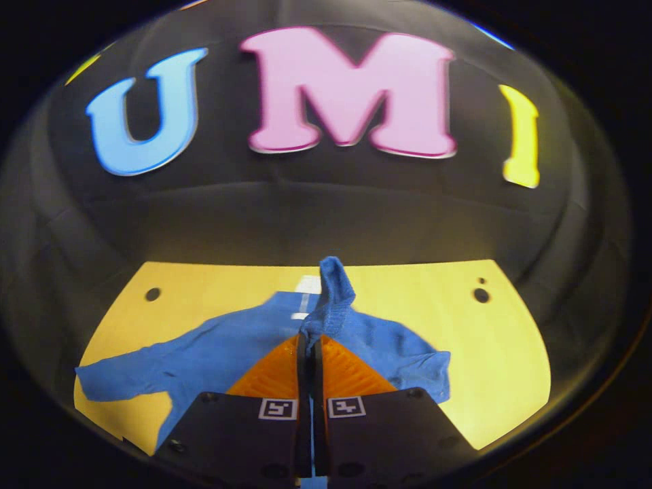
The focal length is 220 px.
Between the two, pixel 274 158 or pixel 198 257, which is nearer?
pixel 274 158

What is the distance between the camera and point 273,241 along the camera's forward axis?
519 mm

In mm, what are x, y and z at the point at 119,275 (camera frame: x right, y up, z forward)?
(-702, -117, 494)

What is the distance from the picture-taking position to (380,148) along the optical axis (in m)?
0.349

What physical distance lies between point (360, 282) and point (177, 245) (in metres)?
0.520

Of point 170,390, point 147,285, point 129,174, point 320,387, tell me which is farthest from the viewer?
point 147,285

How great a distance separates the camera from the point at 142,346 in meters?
0.315

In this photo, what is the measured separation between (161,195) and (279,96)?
365mm

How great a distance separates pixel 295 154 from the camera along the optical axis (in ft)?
1.183

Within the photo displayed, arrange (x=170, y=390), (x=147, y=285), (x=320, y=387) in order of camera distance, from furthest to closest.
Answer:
(x=147, y=285) > (x=170, y=390) > (x=320, y=387)

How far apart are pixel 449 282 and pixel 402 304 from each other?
0.567ft

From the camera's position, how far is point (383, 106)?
0.950ft

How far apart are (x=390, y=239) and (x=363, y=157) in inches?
9.40

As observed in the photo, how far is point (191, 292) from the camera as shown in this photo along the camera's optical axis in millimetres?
489

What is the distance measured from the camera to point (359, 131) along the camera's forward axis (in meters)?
0.327

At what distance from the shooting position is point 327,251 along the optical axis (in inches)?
21.54

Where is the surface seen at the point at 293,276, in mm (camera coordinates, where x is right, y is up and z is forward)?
(-83, -95, 554)

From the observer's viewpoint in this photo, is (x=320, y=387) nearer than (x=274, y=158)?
Yes

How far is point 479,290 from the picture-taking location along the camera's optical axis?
19.21 inches

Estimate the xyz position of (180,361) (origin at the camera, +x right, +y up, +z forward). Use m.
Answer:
(-0.276, -0.260, 0.298)

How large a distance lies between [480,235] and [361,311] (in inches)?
16.18

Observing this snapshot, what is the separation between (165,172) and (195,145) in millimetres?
108

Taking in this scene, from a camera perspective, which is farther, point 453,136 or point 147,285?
point 147,285
